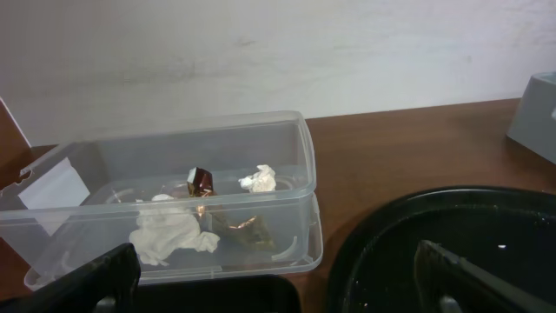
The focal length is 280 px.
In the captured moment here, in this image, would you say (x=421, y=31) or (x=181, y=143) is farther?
(x=421, y=31)

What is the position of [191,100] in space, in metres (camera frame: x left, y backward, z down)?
(0.185, -0.600, -0.122)

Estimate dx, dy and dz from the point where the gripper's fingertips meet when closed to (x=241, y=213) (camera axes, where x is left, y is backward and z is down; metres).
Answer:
(0.031, -0.150, 0.015)

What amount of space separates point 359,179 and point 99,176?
0.386 meters

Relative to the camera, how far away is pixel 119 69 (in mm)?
561

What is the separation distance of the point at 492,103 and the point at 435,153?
27.8 centimetres

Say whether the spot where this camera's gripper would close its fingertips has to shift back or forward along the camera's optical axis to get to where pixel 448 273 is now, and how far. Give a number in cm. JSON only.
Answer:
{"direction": "back", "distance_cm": 1.8}

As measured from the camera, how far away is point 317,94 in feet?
1.990

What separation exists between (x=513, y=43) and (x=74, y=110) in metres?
0.929

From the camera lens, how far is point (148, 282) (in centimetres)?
29.1

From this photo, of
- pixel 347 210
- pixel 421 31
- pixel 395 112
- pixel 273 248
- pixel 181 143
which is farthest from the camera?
pixel 395 112

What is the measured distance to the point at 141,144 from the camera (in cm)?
41.5

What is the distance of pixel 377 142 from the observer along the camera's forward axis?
1.688 feet

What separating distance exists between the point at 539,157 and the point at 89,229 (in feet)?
1.965

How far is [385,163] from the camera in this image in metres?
0.453

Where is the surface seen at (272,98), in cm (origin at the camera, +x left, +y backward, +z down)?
(1.3, -60.6, -12.6)

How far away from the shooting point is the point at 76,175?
0.373 m

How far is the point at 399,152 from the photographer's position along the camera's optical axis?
0.478 meters

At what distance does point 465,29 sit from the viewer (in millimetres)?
554

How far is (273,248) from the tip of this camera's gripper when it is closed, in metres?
0.190

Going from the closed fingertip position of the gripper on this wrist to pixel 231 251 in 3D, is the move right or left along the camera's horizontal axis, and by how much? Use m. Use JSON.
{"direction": "left", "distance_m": 0.046}

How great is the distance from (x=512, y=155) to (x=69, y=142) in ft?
2.147

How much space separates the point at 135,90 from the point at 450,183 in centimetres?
59.6

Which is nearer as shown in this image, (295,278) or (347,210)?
(295,278)

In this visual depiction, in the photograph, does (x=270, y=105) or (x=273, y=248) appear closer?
(x=273, y=248)

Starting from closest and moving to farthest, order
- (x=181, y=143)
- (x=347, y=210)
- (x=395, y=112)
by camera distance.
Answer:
(x=347, y=210)
(x=181, y=143)
(x=395, y=112)

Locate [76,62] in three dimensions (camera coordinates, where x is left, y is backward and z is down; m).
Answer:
(0.398, -0.549, -0.188)
